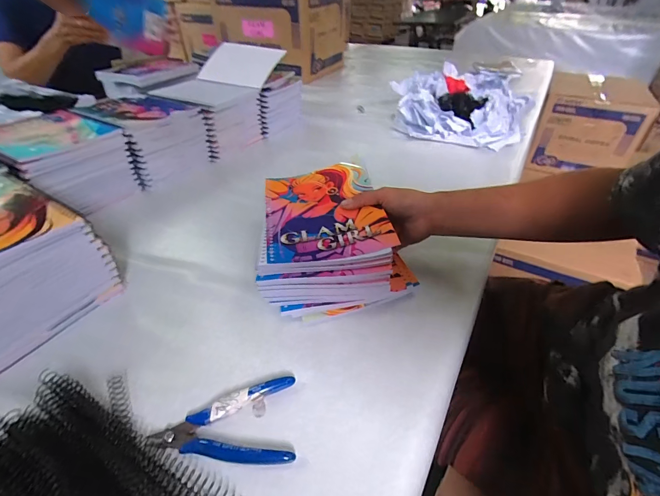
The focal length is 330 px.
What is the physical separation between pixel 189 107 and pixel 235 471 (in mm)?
630

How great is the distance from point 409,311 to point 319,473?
0.19 meters

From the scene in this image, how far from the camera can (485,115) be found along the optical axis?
2.473ft

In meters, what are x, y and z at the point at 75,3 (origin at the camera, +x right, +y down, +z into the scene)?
(-0.850, -0.815, 1.097)

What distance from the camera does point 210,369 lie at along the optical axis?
0.33 m

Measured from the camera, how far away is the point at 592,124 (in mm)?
1185

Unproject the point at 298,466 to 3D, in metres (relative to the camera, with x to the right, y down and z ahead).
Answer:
(-0.025, 0.172, 0.260)

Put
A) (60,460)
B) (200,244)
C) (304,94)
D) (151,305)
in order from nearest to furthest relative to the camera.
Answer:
(60,460) → (151,305) → (200,244) → (304,94)

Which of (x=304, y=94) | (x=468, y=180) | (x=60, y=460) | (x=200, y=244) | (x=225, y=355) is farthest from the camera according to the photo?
(x=304, y=94)

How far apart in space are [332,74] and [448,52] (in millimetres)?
811

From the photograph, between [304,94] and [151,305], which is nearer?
[151,305]

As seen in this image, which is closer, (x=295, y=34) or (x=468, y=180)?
(x=468, y=180)

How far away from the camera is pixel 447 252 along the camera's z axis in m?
0.46

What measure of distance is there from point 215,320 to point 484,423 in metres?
0.36

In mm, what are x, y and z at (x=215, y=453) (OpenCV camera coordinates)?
(-91, 164, 261)

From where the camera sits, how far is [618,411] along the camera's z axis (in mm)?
249

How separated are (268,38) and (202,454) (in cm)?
136.7

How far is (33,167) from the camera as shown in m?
0.45

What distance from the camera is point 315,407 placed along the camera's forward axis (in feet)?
0.97

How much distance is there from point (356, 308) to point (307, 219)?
0.408ft

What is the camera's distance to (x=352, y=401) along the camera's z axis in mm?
300

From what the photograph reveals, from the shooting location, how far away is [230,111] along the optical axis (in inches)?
28.51

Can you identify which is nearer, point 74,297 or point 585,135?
point 74,297
